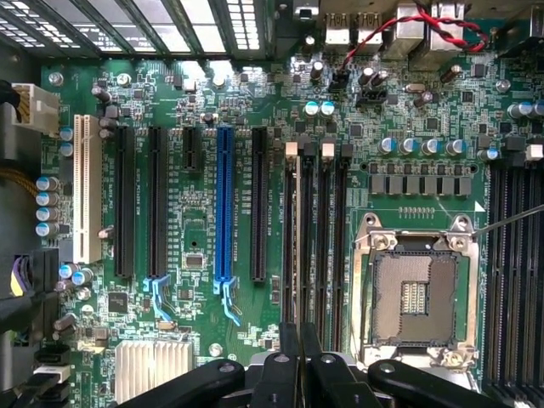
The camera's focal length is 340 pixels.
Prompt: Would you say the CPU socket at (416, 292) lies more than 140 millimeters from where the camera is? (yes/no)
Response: yes

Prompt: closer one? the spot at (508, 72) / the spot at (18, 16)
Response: spot at (18, 16)

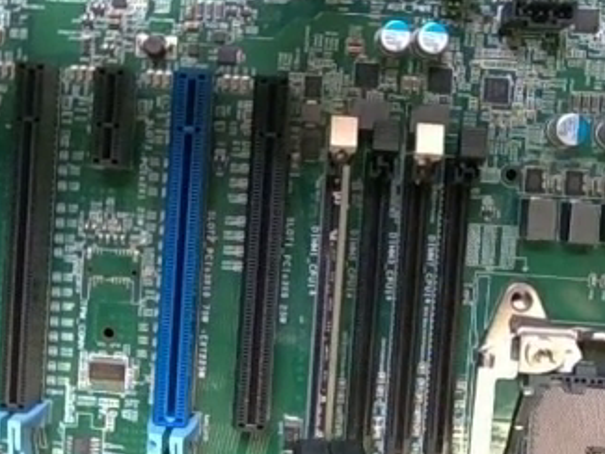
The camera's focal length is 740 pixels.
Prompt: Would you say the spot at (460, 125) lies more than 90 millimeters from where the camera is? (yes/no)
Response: yes

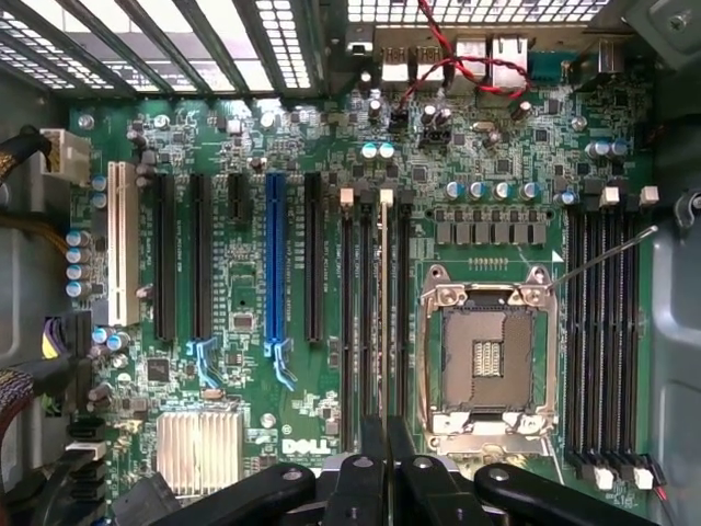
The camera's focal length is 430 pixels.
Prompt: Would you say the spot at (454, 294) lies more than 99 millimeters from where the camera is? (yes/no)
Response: yes

